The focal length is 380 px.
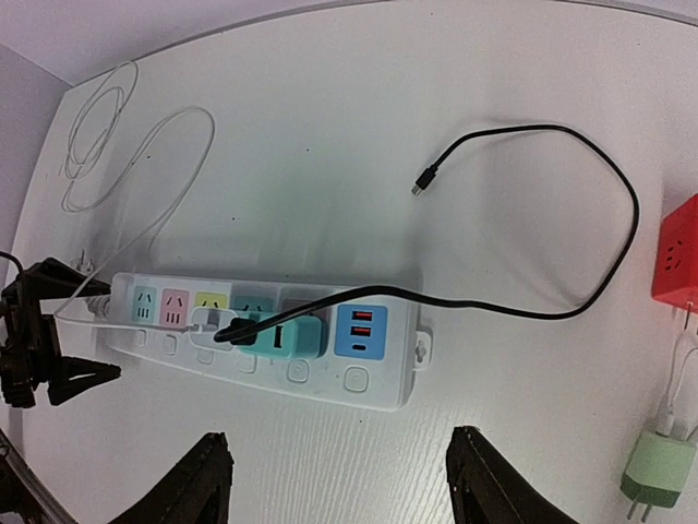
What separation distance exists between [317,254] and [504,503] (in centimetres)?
24.4

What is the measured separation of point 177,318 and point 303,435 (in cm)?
14.2

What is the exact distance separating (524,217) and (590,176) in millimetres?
63

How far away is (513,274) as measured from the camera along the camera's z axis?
0.236 m

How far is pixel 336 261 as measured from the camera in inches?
11.22

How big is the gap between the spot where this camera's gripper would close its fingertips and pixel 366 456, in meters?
0.178

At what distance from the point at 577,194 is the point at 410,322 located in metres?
0.151

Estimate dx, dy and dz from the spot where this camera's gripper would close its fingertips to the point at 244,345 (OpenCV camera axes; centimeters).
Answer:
(-5.5, -0.4, 11.5)

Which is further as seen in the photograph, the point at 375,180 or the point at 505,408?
the point at 375,180

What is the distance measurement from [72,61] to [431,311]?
755 millimetres

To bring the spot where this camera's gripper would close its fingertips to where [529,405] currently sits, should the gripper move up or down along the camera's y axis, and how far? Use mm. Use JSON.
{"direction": "down", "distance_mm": 42}

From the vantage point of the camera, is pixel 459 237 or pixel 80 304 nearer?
pixel 459 237

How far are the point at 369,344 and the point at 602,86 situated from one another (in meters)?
0.276

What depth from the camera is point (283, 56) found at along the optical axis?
13.97 inches

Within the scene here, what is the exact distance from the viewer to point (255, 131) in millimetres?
344

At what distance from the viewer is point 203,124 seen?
14.78 inches

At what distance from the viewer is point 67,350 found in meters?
0.403

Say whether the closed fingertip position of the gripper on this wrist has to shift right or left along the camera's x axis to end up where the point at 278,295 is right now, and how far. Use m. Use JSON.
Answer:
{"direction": "left", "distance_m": 0.044}

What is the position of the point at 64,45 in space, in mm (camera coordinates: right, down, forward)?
(-490, -385, 461)

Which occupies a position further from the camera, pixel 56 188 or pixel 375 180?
pixel 56 188

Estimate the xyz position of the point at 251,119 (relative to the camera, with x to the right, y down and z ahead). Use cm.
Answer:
(-9.0, -14.3, 35.0)

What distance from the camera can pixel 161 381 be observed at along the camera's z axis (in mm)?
328

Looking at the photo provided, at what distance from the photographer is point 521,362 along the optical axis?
223 mm

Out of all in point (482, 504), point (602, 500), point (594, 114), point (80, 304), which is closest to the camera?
point (482, 504)

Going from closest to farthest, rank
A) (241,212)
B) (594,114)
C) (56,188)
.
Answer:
1. (594,114)
2. (241,212)
3. (56,188)

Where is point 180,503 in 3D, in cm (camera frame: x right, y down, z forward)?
(-3.2, 4.9, 6.0)

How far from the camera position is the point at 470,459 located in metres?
0.078
